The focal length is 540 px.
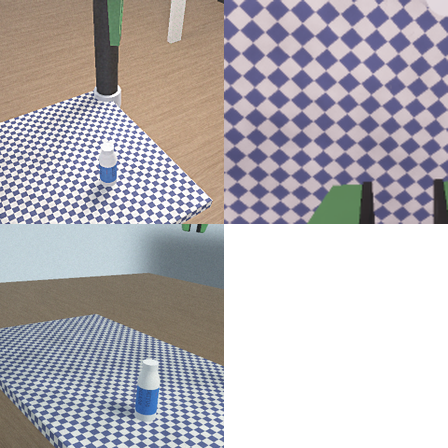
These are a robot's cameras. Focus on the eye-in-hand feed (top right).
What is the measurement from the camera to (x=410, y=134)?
529 mm

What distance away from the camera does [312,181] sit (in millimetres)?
560

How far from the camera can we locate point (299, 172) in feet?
1.82

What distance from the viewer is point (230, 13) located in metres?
0.48

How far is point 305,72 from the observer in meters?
0.50

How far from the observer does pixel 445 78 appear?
1.638 ft
